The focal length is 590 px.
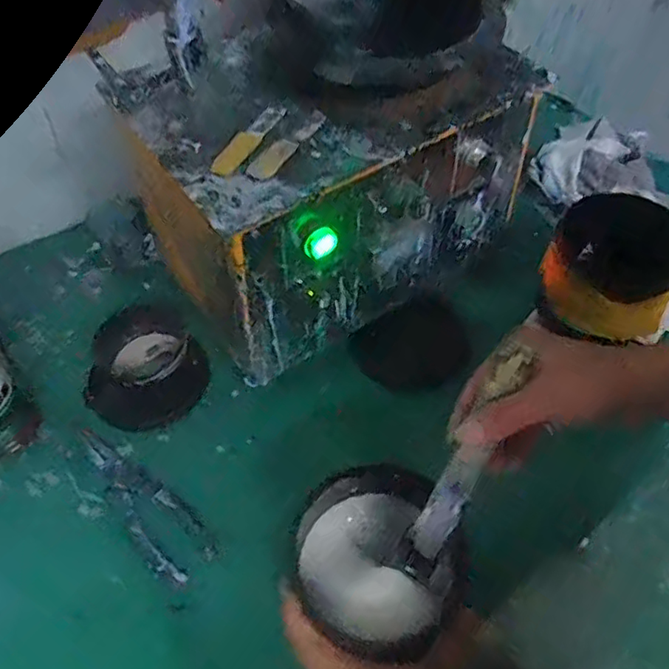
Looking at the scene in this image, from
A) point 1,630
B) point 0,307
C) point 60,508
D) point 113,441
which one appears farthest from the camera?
point 0,307

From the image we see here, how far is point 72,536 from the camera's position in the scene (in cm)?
50.3

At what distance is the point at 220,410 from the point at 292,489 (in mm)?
121

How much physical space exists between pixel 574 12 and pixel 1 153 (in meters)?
1.102

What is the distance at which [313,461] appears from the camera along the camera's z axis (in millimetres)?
557

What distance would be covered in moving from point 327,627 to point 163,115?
424 millimetres

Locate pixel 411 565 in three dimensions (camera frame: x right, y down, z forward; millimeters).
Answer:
(56, 168, 429)

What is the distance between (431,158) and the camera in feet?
1.718

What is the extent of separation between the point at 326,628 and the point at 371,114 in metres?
0.395

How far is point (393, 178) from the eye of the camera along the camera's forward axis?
50.2cm

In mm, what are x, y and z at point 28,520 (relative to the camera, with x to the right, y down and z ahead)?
(-267, 162, 513)

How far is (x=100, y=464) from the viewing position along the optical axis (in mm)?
552

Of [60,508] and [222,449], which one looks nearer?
[60,508]

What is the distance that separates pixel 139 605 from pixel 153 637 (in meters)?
0.027

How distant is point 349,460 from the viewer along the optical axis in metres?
0.557

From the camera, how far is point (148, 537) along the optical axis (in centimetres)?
50.5

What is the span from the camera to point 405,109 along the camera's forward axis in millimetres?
495

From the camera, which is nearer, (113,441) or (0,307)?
(113,441)

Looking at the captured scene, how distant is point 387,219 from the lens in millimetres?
536

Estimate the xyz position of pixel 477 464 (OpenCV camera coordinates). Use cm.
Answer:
(9.5, 8.6, 39.3)

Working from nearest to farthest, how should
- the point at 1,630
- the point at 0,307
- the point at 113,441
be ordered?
the point at 1,630 < the point at 113,441 < the point at 0,307

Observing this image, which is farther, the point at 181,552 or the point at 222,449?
the point at 222,449

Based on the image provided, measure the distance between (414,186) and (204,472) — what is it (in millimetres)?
328
